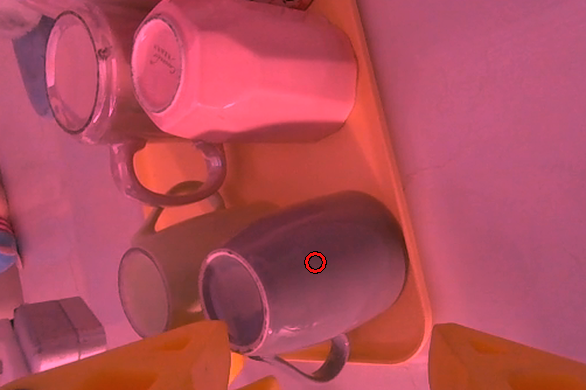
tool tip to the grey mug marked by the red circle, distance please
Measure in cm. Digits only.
13.2
